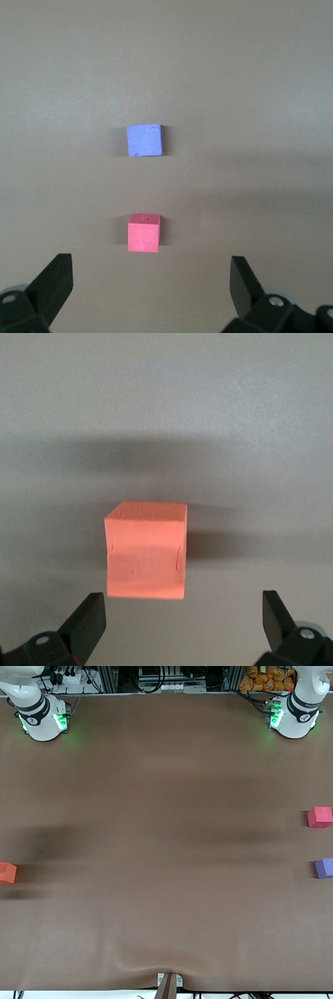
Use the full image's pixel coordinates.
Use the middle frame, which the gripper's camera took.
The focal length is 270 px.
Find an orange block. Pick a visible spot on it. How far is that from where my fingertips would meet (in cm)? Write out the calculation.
Where the fingertips would meet: at (184, 598), depth ≈ 16.4 cm
Orange block: at (146, 550), depth ≈ 19.8 cm
Ahead = object depth − fingertip depth = 19.8 − 16.4 = 3.4 cm
Right of the fingertips ≈ -3.0 cm
Down from the fingertips ≈ -2.3 cm
Total distance = √(ahead² + right² + down²) = √(3.4² + (-3.0)² + (-2.3)²) = 5.1 cm
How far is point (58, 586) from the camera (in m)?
0.266
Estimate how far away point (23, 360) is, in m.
0.217
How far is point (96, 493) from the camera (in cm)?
24.5
